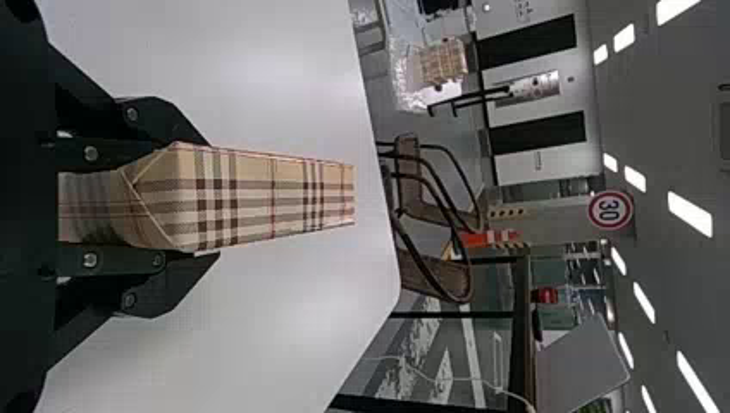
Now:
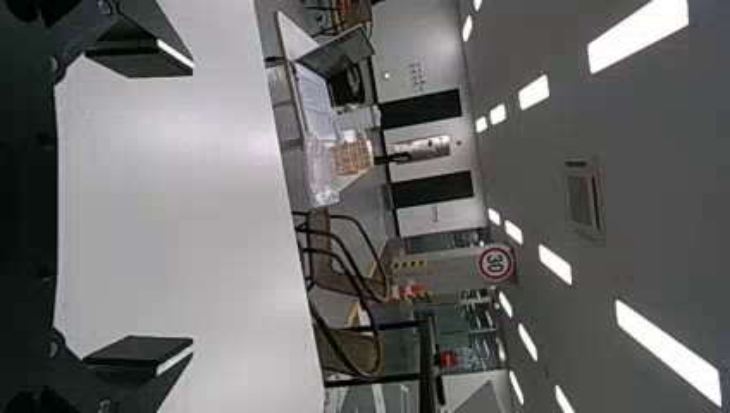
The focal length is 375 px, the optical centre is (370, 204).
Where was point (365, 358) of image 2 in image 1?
[455, 286]
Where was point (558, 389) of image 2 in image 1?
[681, 356]
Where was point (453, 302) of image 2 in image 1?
[556, 255]
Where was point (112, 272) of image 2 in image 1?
[123, 35]
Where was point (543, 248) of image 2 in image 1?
[673, 196]
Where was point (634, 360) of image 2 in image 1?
out of view
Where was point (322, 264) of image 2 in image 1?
[412, 195]
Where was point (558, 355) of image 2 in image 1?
[684, 318]
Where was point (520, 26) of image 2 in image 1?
out of view
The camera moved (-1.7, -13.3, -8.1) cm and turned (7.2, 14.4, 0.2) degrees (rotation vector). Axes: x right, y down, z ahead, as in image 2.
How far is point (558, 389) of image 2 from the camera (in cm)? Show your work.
Same point in image 1: (681, 356)
Lens distortion: small
Without the rotation = (681, 356) rotated by (-7.2, -14.4, -0.2) degrees = (559, 384)
Disparity in y = 384 − 389 = -5 px, too small to triangulate
Depth ≈ 623.4 cm
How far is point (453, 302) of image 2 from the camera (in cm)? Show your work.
Same point in image 1: (556, 255)
Lens distortion: small
Without the rotation = (556, 255) rotated by (-7.2, -14.4, -0.2) degrees = (453, 297)
Disparity in y = 297 − 302 = -5 px, too small to triangulate
Depth ≈ 1100.6 cm
